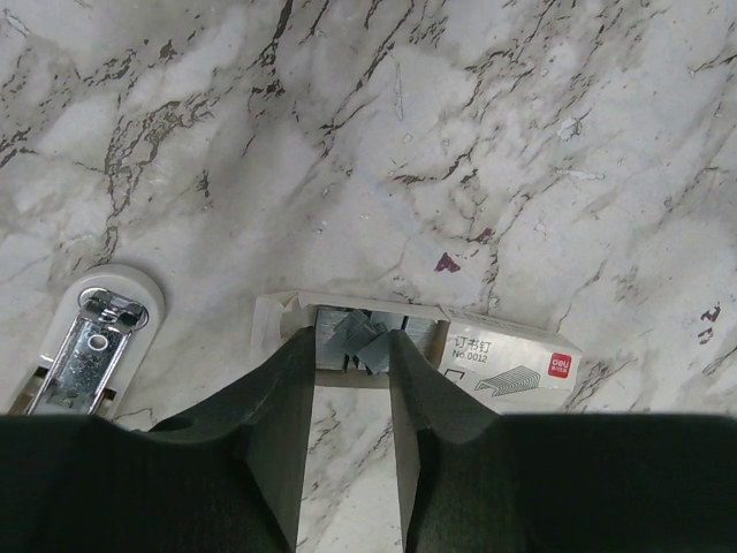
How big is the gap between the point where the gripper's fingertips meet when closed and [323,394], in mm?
37

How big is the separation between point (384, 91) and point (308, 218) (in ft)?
0.149

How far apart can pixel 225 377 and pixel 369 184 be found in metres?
0.085

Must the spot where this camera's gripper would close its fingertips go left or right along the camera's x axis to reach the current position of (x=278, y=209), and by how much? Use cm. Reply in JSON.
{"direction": "left", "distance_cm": 2.3}

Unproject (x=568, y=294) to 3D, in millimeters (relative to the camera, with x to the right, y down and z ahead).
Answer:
(79, 5, 182)

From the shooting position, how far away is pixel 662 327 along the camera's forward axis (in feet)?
0.661

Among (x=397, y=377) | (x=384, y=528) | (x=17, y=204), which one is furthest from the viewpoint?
(x=384, y=528)

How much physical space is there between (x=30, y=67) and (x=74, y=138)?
19 mm

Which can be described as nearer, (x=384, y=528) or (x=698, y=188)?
(x=698, y=188)

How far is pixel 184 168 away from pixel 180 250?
26 millimetres

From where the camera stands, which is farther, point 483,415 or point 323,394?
point 323,394

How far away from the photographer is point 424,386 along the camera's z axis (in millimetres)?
95

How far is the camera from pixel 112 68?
0.119 metres

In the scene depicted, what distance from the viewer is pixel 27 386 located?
13.2 cm

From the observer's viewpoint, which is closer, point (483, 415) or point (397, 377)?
point (483, 415)

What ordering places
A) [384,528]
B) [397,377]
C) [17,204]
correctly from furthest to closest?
1. [384,528]
2. [17,204]
3. [397,377]

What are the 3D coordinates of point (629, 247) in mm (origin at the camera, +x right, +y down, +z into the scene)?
(103, -14, 180)

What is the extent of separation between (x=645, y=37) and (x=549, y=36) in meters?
0.035

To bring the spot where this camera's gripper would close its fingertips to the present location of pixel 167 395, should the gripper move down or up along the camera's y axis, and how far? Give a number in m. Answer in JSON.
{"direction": "down", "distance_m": 0.022}

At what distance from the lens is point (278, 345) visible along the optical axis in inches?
5.77

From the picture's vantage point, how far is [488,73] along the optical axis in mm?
141

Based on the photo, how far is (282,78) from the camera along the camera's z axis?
129 millimetres

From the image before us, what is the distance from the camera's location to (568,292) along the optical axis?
0.182m

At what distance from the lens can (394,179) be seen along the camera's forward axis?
14.8cm

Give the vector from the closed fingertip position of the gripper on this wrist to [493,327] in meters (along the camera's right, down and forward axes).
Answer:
(0.049, -0.003, 0.010)

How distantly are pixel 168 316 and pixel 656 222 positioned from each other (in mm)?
186

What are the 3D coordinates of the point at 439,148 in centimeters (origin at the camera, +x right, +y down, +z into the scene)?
(2.2, -4.4, 14.7)
